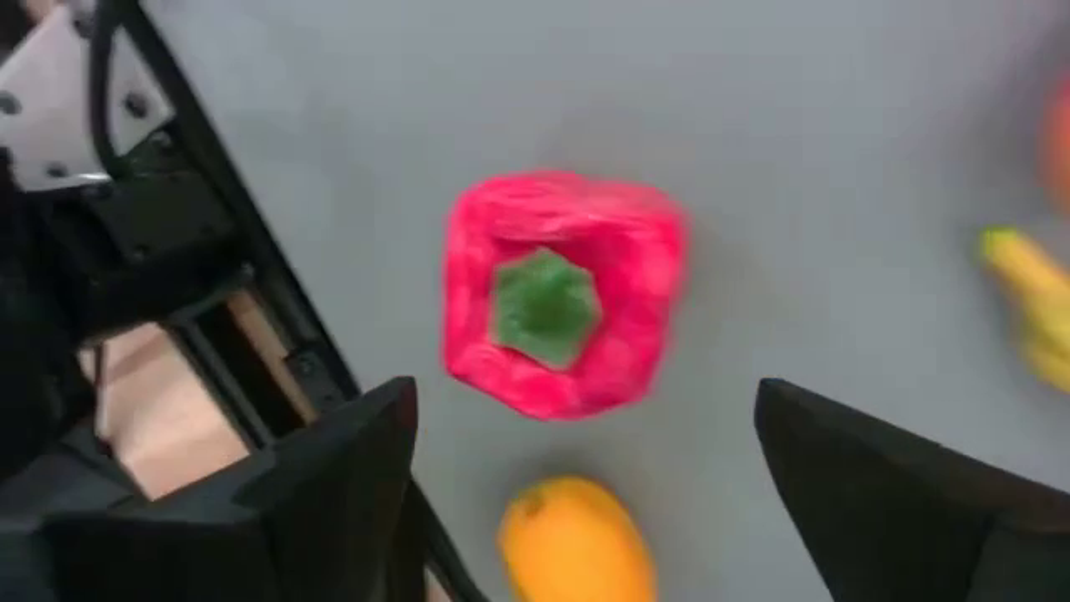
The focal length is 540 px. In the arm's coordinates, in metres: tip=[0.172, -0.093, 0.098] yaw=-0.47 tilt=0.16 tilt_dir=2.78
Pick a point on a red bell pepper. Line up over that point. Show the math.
Red bell pepper: pixel (560, 293)
Spot straight below the gripper: (599, 339)
Error right in the image ≈ -0.010 m
Error up in the image ≈ 0.011 m
Image right, in the arm's axes = (cos(yaw), sin(yaw)) = (cos(-0.47), sin(-0.47)) = (0.892, -0.453)
Image up, in the arm's axes = (-sin(yaw), cos(yaw)) = (0.453, 0.892)
Move = error right × image right + error up × image up = -0.010 × (0.892, -0.453) + 0.011 × (0.453, 0.892) = (-0.004, 0.014) m
Target = tip + move = (0.172, -0.093) + (-0.004, 0.014) = (0.168, -0.079) m
Distance to move = √((-0.004)² + 0.014²) = 0.015 m
Lined up before moving (within 0.02 m)? 0.015 < 0.02, so yes
